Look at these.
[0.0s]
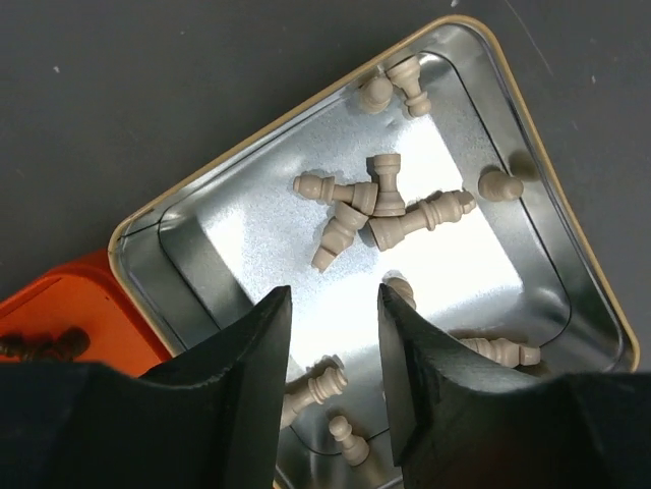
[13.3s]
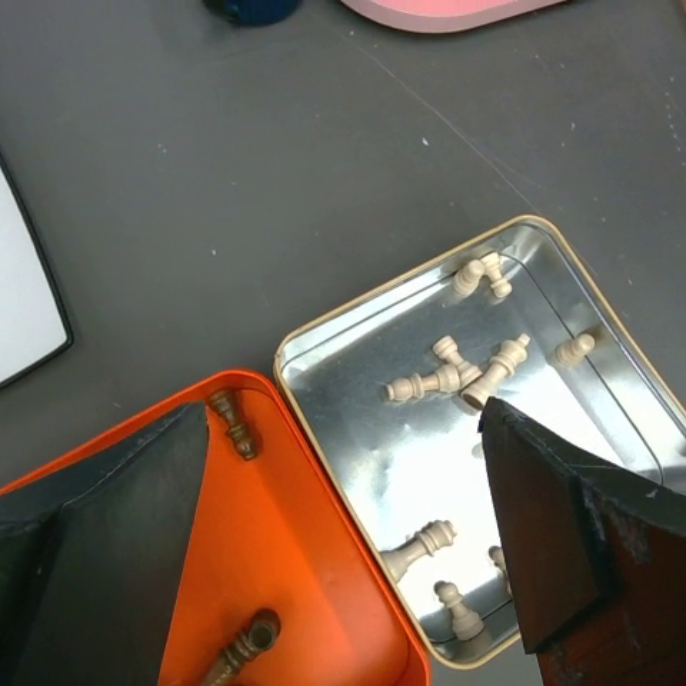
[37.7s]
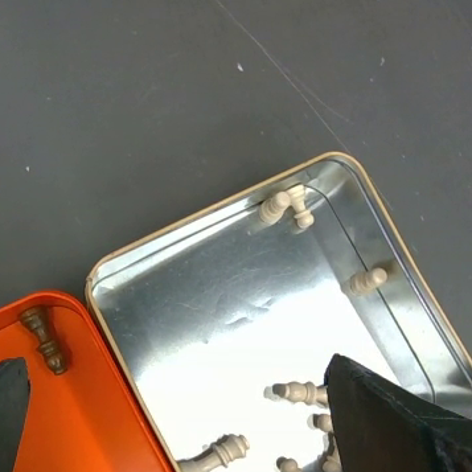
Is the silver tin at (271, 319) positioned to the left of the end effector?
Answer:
no
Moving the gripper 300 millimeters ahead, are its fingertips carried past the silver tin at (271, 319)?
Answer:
yes
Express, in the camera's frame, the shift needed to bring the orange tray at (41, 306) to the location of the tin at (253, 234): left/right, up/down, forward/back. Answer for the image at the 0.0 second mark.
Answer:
right: 123 millimeters, then up: 40 millimeters, then back: 6 millimeters
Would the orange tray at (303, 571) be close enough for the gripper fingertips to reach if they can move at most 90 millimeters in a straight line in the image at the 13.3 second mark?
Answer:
no
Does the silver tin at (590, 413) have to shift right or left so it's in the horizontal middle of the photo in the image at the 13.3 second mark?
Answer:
left
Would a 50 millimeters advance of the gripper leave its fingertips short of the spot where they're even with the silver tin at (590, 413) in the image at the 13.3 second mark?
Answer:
yes
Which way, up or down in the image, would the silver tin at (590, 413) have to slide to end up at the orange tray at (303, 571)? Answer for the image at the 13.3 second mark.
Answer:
down
